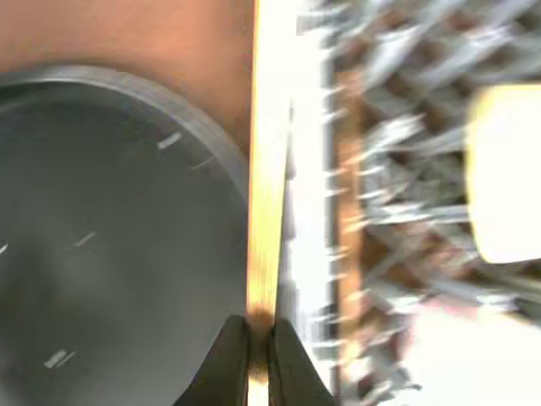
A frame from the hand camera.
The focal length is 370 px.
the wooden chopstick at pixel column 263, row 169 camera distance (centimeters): 8
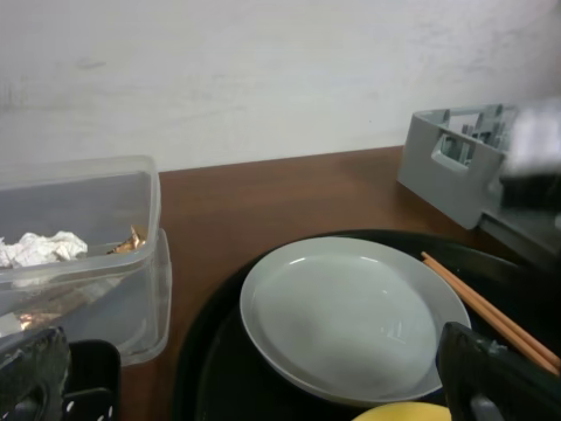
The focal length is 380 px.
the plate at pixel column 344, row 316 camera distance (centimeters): 34
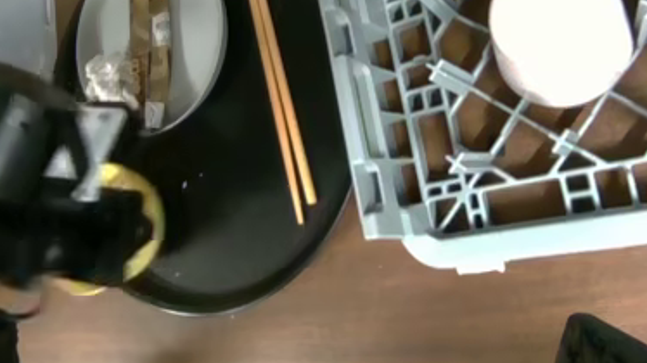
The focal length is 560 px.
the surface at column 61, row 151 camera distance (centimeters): 33
